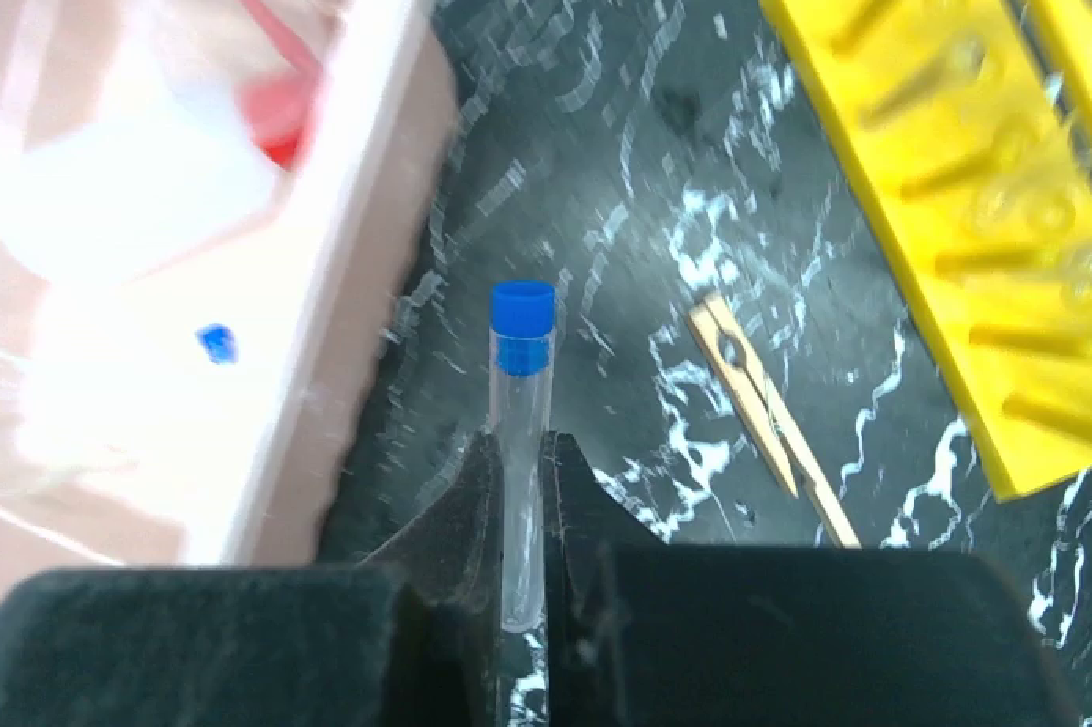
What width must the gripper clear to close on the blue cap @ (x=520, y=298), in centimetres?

1.2cm

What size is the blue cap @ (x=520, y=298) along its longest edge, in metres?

0.019m

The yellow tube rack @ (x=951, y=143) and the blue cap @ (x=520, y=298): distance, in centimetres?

22.1cm

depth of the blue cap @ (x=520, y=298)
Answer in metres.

0.133m

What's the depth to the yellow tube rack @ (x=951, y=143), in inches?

10.3in

